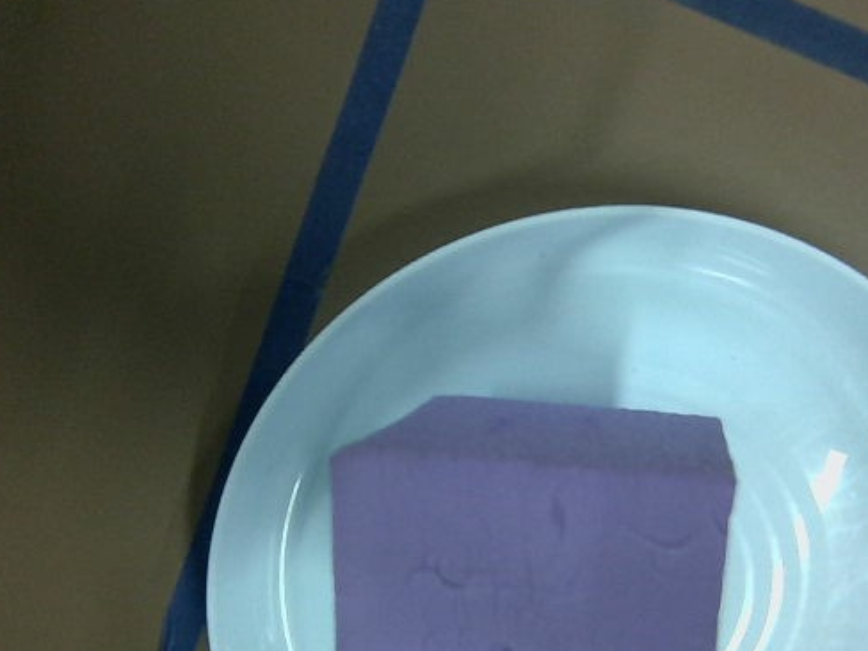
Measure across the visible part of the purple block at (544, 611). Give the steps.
Physical span ≈ 6.0 cm
Edge pixels: (335, 611), (717, 611)
Span in pixels = 717 − 335 = 382 px
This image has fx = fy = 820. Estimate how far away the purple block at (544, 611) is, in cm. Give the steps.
Depth = focal length × physical span / span in pixels = 820 × 6.0 / 382 = 12.9 cm
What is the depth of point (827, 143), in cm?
20.6
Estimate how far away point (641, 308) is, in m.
0.208
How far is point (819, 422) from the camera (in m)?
0.215
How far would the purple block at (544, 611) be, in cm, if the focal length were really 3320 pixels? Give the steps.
Depth = focal length × physical span / span in pixels = 3320 × 6.0 / 382 = 52.1 cm
